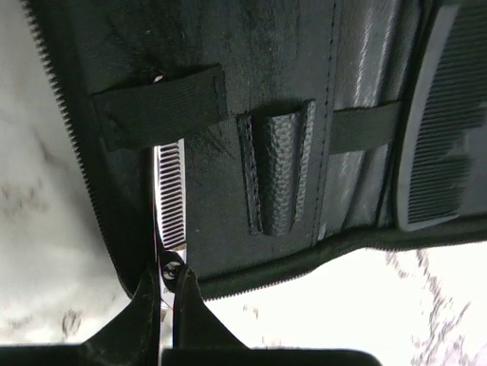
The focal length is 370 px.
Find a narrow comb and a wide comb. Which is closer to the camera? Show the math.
Narrow comb: at (170, 200), depth ≈ 13.6 cm
Wide comb: at (442, 133), depth ≈ 15.6 cm
Compare the depths: 13.6 < 15.6
Closer to the camera: narrow comb
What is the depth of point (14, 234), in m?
0.13
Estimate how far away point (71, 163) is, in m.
0.12
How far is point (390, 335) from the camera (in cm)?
27.2
